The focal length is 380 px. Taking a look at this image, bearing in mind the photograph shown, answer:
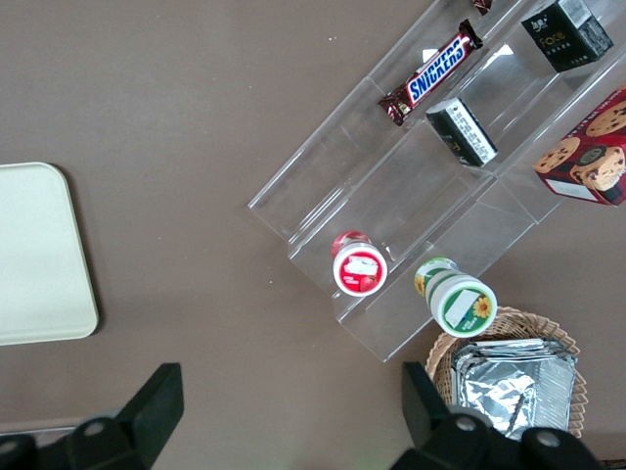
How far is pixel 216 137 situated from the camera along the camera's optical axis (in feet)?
1.703

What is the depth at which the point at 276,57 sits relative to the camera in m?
0.497

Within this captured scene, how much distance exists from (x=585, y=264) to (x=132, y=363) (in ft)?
2.366

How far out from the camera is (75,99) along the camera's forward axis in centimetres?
50.4

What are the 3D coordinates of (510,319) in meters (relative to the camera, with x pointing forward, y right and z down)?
(0.570, 0.293, 0.128)

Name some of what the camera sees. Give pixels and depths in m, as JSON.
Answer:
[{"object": "green gum", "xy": [458, 300], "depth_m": 0.331}]

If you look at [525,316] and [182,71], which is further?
[525,316]

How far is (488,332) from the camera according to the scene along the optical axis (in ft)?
1.880

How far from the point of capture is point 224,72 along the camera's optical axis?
0.500 metres

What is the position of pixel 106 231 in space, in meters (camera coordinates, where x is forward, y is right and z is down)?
(0.546, -0.308, -0.006)

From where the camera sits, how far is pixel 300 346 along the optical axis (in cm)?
59.3

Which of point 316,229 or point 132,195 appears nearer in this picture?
point 316,229

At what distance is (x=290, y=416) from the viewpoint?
62.2cm

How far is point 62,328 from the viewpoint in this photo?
578 millimetres

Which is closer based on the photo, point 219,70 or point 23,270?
point 219,70

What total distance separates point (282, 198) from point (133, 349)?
0.337m

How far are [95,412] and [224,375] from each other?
8.91 inches

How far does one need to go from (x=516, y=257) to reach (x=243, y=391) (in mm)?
478
